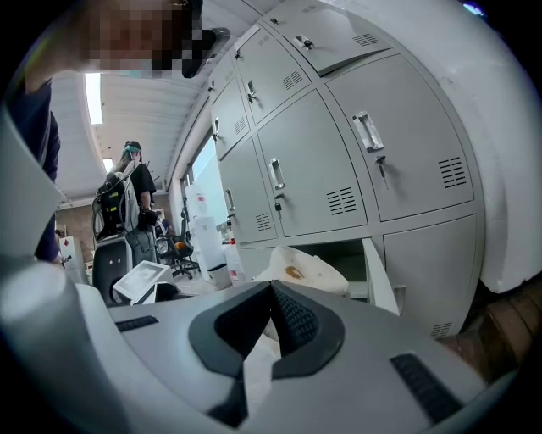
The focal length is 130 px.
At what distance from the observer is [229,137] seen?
21.11 inches

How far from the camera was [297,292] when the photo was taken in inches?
3.45

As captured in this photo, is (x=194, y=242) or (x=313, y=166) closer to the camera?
(x=313, y=166)

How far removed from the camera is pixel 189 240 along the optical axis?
6.210 ft

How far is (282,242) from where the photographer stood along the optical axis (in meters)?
0.436

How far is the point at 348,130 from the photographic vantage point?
0.254 metres

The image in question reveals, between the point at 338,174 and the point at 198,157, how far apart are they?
9.990 feet

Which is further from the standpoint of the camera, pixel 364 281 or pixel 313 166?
pixel 364 281

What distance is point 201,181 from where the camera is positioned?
2.403 metres

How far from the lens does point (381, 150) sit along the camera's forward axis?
21.8 centimetres

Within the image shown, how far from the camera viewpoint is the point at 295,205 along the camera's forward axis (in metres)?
0.385

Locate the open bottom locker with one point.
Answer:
[343,253]

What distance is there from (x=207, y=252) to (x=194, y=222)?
37.9cm

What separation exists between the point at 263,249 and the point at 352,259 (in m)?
0.447

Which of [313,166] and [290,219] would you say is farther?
[290,219]

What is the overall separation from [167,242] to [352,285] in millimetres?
2334

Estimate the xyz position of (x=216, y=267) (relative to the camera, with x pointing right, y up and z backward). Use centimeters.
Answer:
(-62.1, -57.2, -130.7)

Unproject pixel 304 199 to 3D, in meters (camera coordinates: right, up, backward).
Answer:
(0.094, 0.048, -0.363)
